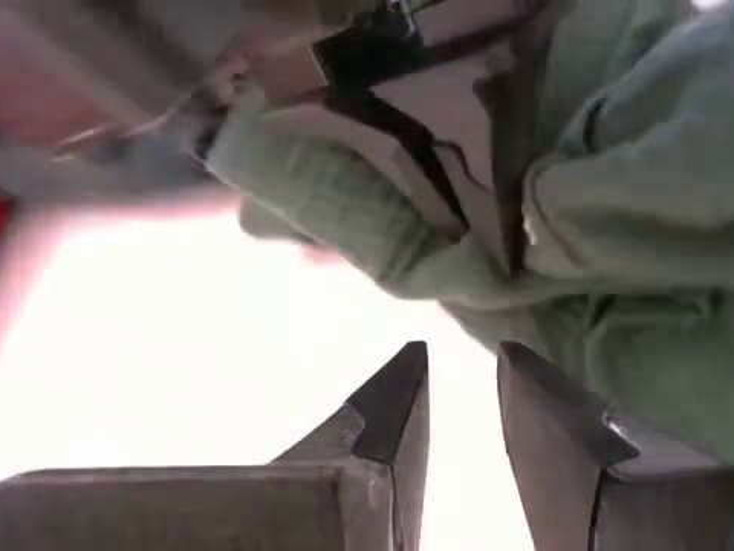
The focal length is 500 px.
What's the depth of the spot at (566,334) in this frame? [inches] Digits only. 5.2
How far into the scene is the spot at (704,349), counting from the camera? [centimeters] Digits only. 10.9
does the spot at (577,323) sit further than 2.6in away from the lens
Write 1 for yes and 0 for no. 1
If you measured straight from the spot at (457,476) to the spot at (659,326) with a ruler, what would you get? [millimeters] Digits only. 92
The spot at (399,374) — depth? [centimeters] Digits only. 8.7
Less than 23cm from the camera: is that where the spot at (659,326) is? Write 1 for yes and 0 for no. 1
